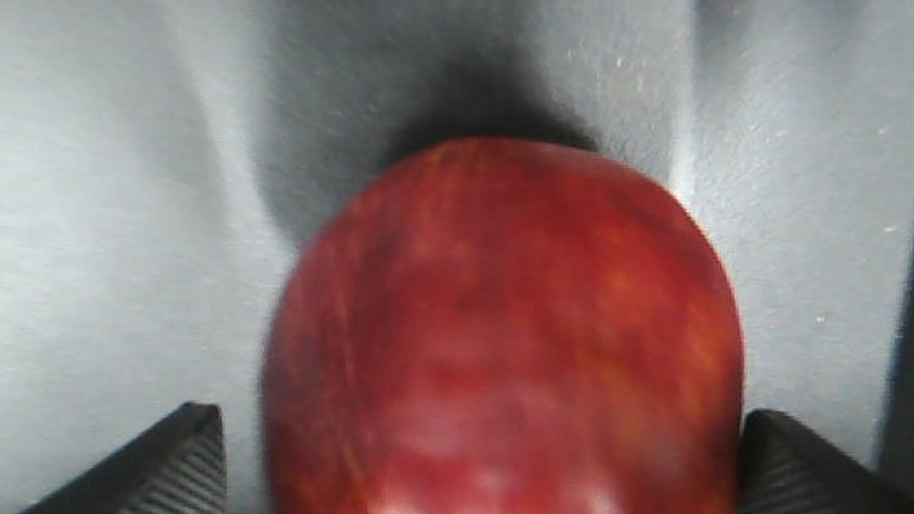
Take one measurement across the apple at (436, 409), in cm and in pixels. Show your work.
True span ≈ 6.5 cm
Edge pixels: (261, 409), (740, 409)
Span in pixels = 740 - 261 = 479 px
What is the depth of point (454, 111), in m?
0.15
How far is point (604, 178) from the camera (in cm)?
11.4
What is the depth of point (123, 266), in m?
0.16
